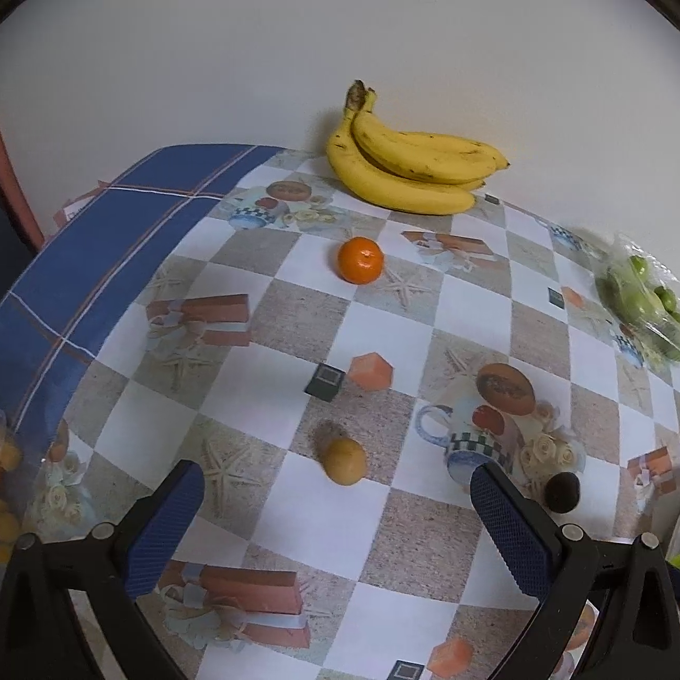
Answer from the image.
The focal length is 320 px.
> Consider two statements: the dark round fruit seen at (x=563, y=487) is to the right of the small yellow fruit seen at (x=344, y=459), and the dark round fruit seen at (x=563, y=487) is to the left of the small yellow fruit seen at (x=344, y=459). Which statement fails, the first claim or the second claim?
the second claim
> Measuring in pixels up from the bottom edge of the photo, is the small yellow fruit seen at (x=344, y=459) at a lesser height than the orange seen at (x=359, y=256)?
yes
> Would a rightward swipe starting at the dark round fruit seen at (x=563, y=487), as seen by the camera, head toward the small yellow fruit seen at (x=344, y=459)?
no
